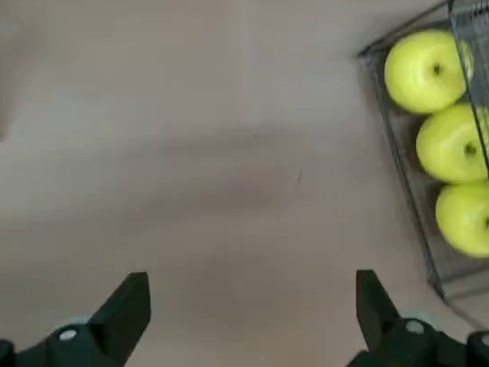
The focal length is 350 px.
How far left or right should I steer the arm to line up with the green apple at pixel 424,77?
A. 8 inches to the left
B. 8 inches to the right
B
How far should I advance the hand so its fingertips are level with the green apple at pixel 424,77?
A. 5 inches
B. 12 inches
C. 2 inches
B
